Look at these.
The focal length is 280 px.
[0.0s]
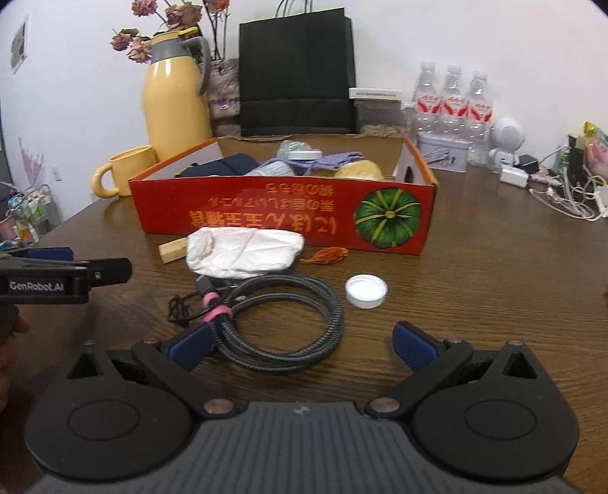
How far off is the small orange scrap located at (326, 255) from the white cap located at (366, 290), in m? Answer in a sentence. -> I get 0.055 m.
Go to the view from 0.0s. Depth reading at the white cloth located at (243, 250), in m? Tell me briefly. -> 0.232 m from the camera.
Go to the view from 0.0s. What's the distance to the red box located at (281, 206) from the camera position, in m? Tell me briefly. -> Somewhere near 0.255 m.
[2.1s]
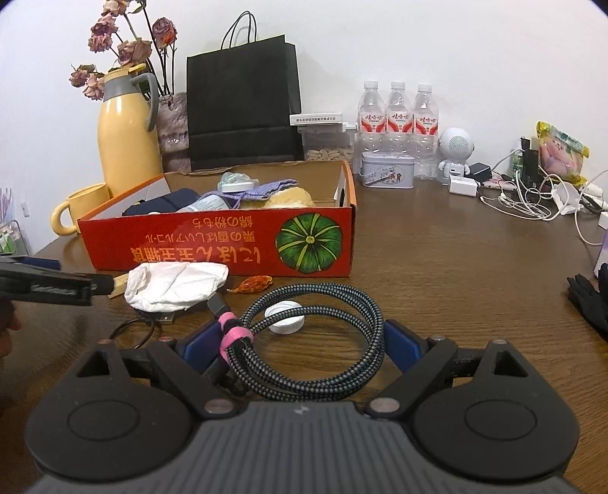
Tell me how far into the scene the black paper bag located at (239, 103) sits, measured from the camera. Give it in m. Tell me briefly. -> Somewhere near 0.536 m.
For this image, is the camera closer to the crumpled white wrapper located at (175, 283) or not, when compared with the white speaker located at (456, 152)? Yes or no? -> Yes
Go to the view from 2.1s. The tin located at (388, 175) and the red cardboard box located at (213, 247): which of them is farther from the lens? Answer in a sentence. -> The tin, it's more distant.
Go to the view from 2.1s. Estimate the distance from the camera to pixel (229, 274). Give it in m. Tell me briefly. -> 0.277 m from the camera.
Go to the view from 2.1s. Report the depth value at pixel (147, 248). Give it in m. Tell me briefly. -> 0.273 m.
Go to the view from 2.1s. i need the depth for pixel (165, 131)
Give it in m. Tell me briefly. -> Somewhere near 0.573 m.
